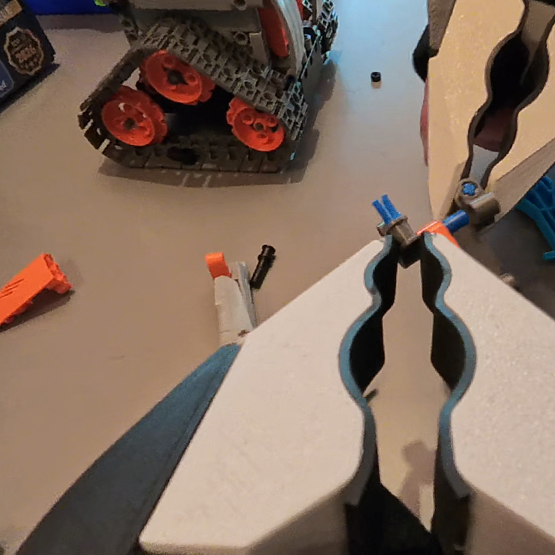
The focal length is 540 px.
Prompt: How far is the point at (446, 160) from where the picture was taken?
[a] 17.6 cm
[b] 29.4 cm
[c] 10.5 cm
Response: a

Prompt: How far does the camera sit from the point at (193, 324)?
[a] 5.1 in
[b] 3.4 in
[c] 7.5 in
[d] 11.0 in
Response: d

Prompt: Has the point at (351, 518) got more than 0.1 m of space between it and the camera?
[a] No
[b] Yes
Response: a

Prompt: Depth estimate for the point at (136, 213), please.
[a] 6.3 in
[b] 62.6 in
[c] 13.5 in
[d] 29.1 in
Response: c

